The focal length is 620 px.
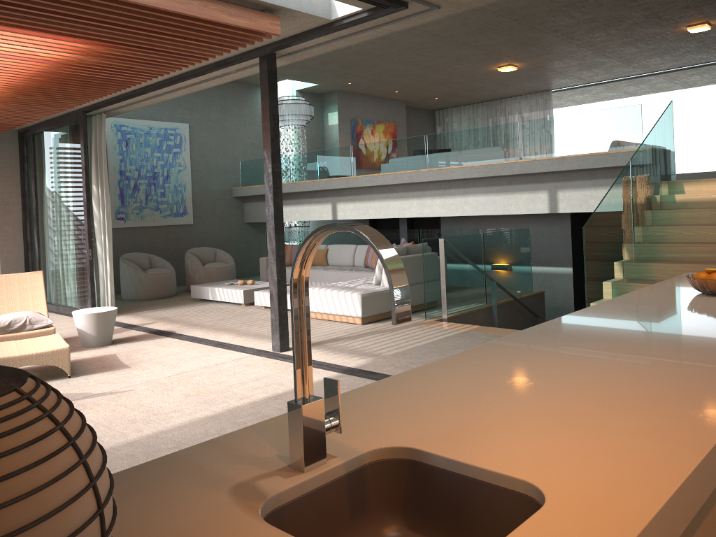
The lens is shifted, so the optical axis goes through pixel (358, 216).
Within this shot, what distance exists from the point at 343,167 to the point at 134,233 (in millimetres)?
4187

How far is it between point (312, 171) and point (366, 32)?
652 cm

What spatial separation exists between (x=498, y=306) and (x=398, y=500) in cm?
758

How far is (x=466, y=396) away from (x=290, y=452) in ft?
1.75

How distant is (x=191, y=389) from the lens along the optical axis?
496cm

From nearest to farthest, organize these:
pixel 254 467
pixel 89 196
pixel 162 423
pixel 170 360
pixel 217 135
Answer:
1. pixel 254 467
2. pixel 162 423
3. pixel 170 360
4. pixel 89 196
5. pixel 217 135

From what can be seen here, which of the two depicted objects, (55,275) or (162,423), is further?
(55,275)

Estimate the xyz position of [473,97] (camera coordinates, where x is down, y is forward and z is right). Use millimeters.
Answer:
(-3249, 16858, 3138)

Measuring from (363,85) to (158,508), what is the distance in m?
14.1

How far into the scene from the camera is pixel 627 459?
1.09 metres

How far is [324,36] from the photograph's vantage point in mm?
5429

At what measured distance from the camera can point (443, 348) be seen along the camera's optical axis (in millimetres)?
5928

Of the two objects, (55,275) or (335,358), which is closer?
(335,358)

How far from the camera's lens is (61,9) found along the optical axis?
4.06 m

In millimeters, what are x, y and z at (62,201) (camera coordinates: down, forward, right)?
(-233, 9203, -4400)

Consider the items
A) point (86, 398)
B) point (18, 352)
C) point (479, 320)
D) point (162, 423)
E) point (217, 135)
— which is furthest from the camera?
point (217, 135)

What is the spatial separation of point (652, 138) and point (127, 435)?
252 inches

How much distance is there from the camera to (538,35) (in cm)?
1088

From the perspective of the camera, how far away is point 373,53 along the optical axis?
11637mm

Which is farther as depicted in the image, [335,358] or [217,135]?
[217,135]

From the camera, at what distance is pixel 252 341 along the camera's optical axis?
665 centimetres

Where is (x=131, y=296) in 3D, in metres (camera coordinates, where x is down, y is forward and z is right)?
(1.35, 10.40, -3.82)

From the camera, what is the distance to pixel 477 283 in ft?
27.3
